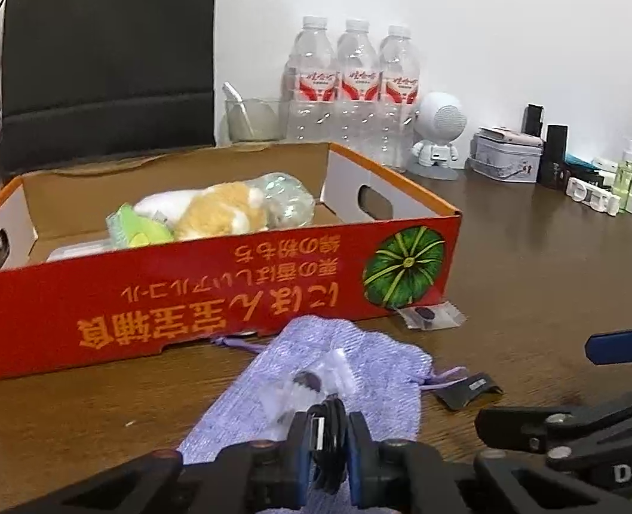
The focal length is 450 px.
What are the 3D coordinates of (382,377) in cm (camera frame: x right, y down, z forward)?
(3.4, 6.1, 22.2)

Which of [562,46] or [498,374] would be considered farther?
[562,46]

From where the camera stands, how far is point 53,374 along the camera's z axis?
22.1 centimetres

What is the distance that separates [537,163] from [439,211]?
0.523m

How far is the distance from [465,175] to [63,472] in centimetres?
68.3

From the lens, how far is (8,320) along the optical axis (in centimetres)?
19.8

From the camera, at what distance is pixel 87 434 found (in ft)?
0.609

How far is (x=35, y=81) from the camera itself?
0.400m

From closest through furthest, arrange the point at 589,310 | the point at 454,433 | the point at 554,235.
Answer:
the point at 454,433 < the point at 589,310 < the point at 554,235

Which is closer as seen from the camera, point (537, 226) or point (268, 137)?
point (537, 226)

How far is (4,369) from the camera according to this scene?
209 millimetres

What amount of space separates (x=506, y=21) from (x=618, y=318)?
0.580 m

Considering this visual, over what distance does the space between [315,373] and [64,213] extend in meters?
0.324

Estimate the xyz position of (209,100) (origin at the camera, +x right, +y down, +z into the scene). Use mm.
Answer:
(-119, -178, 472)

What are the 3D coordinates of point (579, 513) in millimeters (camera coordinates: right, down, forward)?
(45, 42, 57)

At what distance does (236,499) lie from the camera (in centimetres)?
7.0

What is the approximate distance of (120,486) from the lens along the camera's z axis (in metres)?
0.074

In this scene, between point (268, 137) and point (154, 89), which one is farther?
point (268, 137)

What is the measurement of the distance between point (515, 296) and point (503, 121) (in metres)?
0.527

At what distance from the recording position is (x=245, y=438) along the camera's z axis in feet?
0.608

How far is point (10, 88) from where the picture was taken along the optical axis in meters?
0.388

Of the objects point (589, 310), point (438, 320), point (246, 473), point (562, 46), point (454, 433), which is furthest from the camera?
point (562, 46)

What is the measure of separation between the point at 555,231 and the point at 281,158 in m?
0.333
